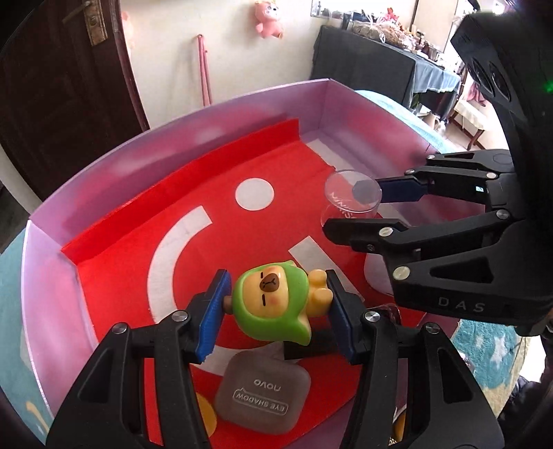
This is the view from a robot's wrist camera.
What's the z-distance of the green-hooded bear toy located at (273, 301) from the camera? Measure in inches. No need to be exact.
3 inches.
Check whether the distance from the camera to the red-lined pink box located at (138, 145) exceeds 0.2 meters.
Nope.
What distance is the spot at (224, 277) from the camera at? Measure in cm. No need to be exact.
10 centimeters.
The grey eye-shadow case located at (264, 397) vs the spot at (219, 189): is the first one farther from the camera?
Nope.
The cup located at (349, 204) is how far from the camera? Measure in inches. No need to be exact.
5 inches.
